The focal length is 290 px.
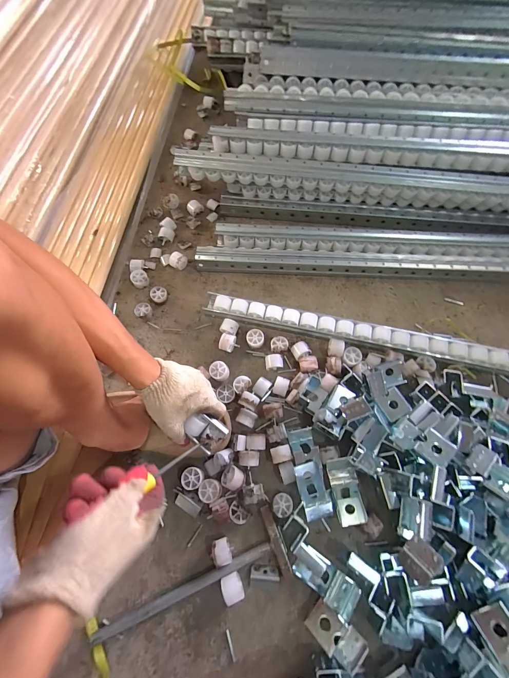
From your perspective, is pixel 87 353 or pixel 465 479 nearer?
pixel 87 353

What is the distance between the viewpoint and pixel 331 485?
1.598 ft

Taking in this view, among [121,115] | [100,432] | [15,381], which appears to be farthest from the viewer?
[121,115]

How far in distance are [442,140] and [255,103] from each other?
1.342 feet

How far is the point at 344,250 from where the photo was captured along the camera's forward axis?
2.169ft

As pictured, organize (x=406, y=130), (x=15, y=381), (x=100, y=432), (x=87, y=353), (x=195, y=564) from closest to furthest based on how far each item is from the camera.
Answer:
(x=15, y=381) → (x=87, y=353) → (x=100, y=432) → (x=195, y=564) → (x=406, y=130)

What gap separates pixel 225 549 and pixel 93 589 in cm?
27.9

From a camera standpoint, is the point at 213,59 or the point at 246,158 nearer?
the point at 246,158

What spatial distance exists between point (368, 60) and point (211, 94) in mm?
485

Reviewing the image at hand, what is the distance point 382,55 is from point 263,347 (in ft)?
2.302

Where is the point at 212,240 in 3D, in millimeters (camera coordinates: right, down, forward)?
(-103, -239, 710)

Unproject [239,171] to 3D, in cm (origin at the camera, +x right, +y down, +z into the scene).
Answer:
(-3.3, -36.4, 63.4)

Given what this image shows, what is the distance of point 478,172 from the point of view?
0.608m

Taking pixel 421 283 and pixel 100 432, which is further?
pixel 421 283

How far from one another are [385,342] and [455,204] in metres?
0.395

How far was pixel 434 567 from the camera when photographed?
1.308 ft

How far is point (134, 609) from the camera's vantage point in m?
0.445

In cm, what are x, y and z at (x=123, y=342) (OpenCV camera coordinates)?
(-17.0, 0.4, 38.0)

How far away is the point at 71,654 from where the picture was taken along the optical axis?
0.430m

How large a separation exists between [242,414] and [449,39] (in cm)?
94.9

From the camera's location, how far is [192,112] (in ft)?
2.965

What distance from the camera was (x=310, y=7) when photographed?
0.707 m

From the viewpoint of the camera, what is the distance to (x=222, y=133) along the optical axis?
2.051 feet
